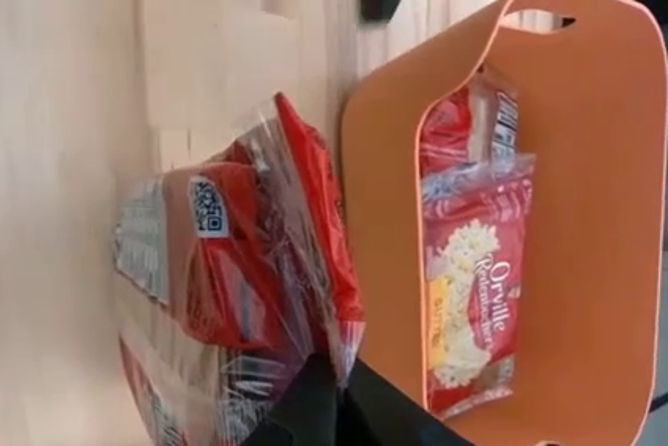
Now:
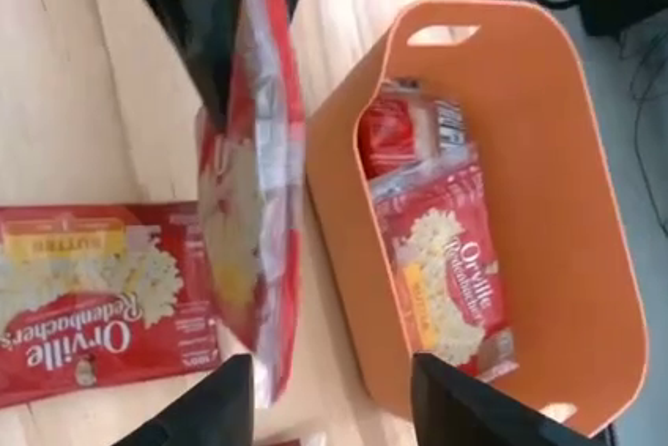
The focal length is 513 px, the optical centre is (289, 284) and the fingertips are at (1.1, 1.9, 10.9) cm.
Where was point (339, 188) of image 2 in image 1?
[383, 177]
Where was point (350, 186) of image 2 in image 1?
[399, 180]
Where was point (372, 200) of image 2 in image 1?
[420, 200]
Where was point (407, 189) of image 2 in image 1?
[453, 193]
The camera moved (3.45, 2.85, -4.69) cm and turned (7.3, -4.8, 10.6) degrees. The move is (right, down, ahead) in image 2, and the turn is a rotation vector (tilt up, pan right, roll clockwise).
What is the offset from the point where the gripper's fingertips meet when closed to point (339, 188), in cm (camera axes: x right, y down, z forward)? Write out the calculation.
Same point in image 1: (383, 177)
Lens distortion: small
Without the rotation = (383, 177) rotated by (-7.3, 4.8, -10.6) degrees = (410, 223)
Parallax in x = 410 - 339 = 71 px
Pixels from centre = 410 - 289 = 121 px
Depth = (focal length * move right - pixels from centre * move ahead) / parallax = (513 * 3.45 - 121 * (-4.69)) / 71 = (1769.85 - (-567.49)) / 71 = 2337.34 / 71 = 32.9 cm
Right of the camera = (x - centre x) * depth / focal length = (339 - 289) * 32.9 / 513 = 3.2 cm
Down from the camera = (y - centre y) * depth / focal length = (188 - 284) * 32.9 / 513 = -6.2 cm
Offset = (right, down, depth) - fingertips = (3.2, -6.2, 32.9) - (1.1, 1.9, 10.9) = (2.1, -8.1, 22.0) cm
Between the fingers? no
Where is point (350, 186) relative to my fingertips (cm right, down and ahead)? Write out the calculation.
Same point in image 1: (399, 180)
Lens distortion: small
Without the rotation = (399, 180) rotated by (-7.3, 4.8, -10.6) degrees = (427, 223)
Parallax in x = 427 - 350 = 77 px
Pixels from centre = 427 - 289 = 138 px
Depth = (focal length * move right - pixels from centre * move ahead) / parallax = (513 * 3.45 - 138 * (-4.69)) / 77 = (1769.85 - (-647.22)) / 77 = 2417.07 / 77 = 31.4 cm
Right of the camera = (x - centre x) * depth / focal length = (350 - 289) * 31.4 / 513 = 3.7 cm
Down from the camera = (y - centre y) * depth / focal length = (186 - 284) * 31.4 / 513 = -6.0 cm
Offset = (right, down, depth) - fingertips = (3.7, -6.0, 31.4) - (1.1, 1.9, 10.9) = (2.6, -7.9, 20.5) cm
Between the fingers? no
